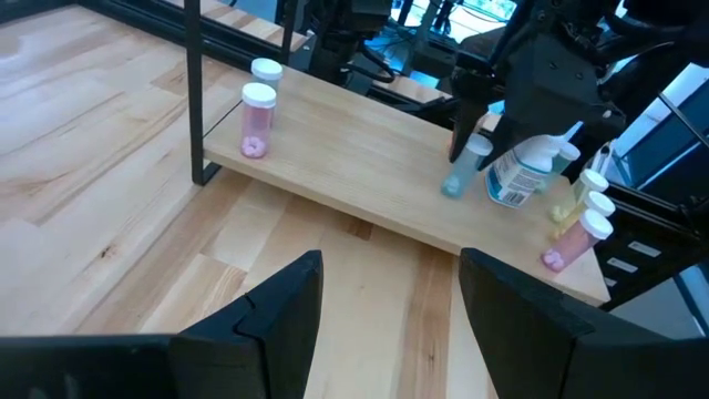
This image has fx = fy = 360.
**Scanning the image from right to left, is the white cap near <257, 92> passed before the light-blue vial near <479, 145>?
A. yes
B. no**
B

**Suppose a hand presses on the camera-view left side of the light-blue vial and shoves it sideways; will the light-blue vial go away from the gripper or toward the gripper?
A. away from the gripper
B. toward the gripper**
A

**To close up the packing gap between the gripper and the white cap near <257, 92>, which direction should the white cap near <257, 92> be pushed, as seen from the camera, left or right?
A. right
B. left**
A

